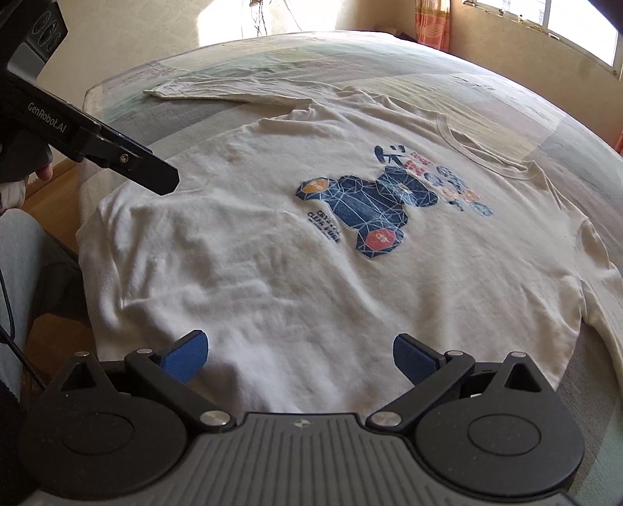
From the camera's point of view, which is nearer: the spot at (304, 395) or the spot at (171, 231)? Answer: the spot at (304, 395)
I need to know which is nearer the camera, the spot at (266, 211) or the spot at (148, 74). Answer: the spot at (266, 211)
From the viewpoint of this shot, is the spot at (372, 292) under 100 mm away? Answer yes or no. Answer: no
